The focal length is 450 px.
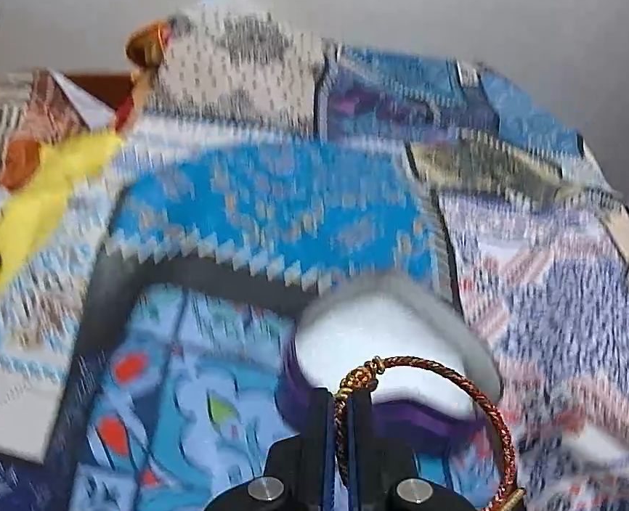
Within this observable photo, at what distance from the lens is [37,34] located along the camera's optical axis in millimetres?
1185

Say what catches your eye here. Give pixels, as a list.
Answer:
- red-and-gold bangle [487,403]
- box [392,345]

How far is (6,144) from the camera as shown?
67.6cm

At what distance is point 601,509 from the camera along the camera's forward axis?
12.9cm

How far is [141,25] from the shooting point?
4.142 ft

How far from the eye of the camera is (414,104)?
2.322 ft

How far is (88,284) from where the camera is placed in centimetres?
22.8

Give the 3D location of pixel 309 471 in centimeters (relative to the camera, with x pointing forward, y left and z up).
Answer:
(8.3, 0.2, -4.4)

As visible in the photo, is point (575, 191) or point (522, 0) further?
point (522, 0)

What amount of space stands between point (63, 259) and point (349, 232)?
18.9 cm

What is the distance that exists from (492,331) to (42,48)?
5.350 ft

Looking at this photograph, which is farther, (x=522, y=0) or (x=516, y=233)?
(x=522, y=0)

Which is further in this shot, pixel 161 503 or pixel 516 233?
pixel 516 233

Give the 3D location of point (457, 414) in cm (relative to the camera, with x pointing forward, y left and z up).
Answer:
(17.7, -6.1, -6.9)

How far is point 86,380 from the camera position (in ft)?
0.640

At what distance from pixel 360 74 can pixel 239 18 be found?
211 mm

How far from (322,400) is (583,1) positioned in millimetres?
1872

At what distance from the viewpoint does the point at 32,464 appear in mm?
169
